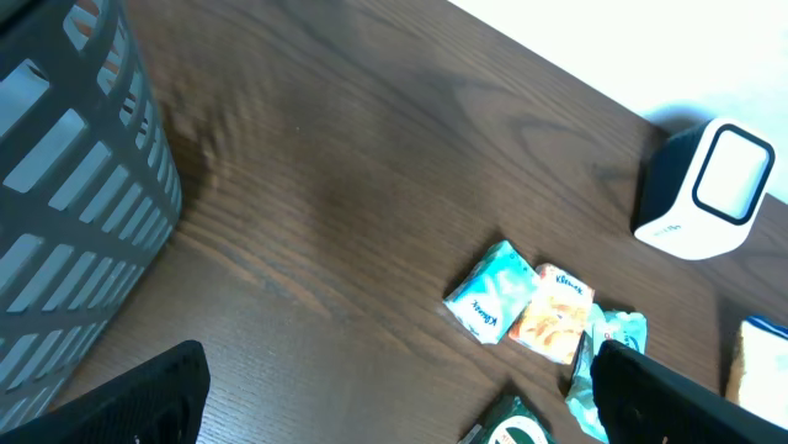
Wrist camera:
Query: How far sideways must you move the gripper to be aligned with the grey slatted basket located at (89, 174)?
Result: 121 millimeters to the left
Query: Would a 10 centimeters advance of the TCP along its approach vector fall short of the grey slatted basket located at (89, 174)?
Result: no
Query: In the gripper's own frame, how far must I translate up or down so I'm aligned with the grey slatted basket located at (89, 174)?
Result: 21 millimeters up
